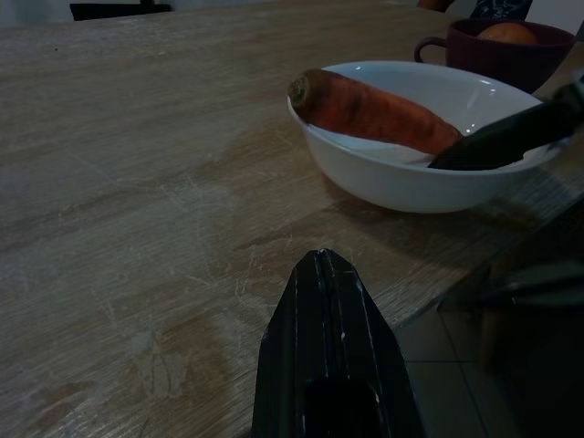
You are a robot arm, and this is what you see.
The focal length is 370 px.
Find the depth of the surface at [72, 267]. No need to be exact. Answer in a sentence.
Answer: The camera's distance to the surface at [72, 267] comes out to 18 cm.
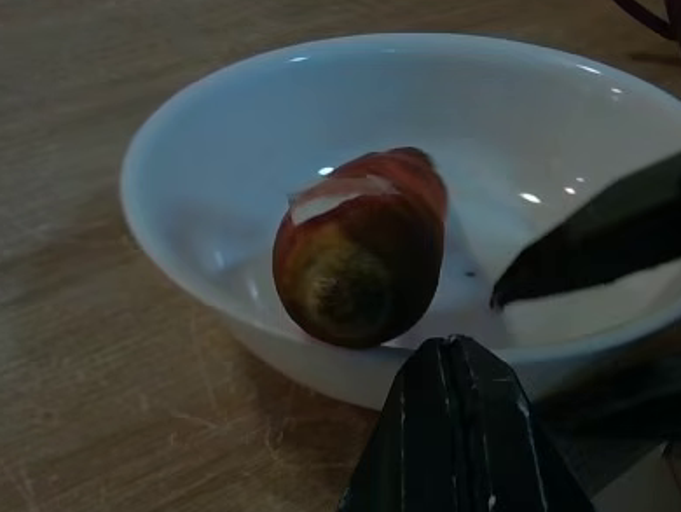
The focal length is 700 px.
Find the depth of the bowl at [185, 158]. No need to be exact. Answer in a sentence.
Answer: The camera's distance to the bowl at [185, 158] comes out to 20 cm.
